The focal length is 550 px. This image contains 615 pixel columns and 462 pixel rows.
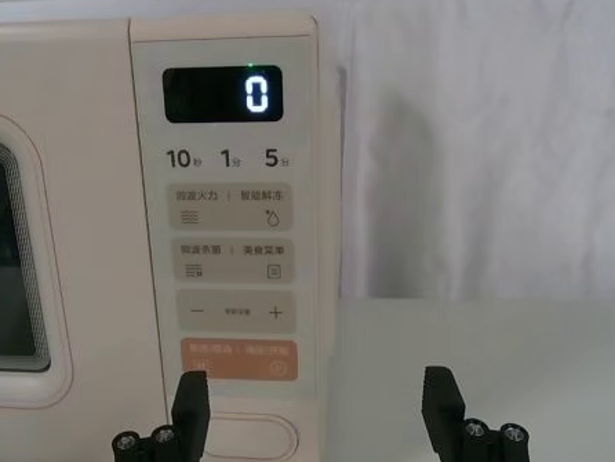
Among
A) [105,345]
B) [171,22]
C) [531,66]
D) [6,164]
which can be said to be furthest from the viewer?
[531,66]

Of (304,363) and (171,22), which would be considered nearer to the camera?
(171,22)

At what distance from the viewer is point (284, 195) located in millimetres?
245

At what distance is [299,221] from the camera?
0.815ft

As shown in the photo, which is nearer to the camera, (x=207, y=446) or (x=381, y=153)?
(x=207, y=446)

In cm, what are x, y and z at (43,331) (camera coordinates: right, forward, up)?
(-13.8, 28.1, -5.3)

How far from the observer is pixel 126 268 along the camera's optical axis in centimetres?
26.2

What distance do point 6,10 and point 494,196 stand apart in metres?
0.57

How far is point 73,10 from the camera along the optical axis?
558mm

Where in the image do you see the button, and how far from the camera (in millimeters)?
[251, 436], 287 millimeters

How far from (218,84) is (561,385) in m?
0.33

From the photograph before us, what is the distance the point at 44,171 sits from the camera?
0.25m

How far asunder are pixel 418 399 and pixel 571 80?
36.4cm

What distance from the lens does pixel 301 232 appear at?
0.821ft

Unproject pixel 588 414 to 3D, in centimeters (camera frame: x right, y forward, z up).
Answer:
(18.6, 37.1, -12.2)

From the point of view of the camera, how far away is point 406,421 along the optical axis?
365 mm

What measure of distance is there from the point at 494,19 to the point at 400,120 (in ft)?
0.44

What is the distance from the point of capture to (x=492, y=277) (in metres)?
0.61
